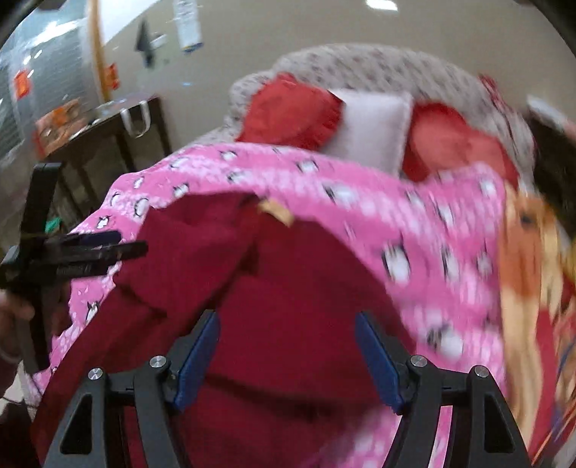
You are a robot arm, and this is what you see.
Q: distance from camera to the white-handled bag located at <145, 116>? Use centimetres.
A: 137.8 centimetres.
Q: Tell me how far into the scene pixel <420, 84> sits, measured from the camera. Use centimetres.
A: 60.7 centimetres.
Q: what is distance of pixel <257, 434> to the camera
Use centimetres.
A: 13.1 centimetres.
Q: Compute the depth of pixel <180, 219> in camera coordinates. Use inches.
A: 13.1 inches.
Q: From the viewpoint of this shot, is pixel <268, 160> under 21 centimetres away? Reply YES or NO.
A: NO.
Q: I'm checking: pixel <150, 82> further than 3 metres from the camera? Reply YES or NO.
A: NO.
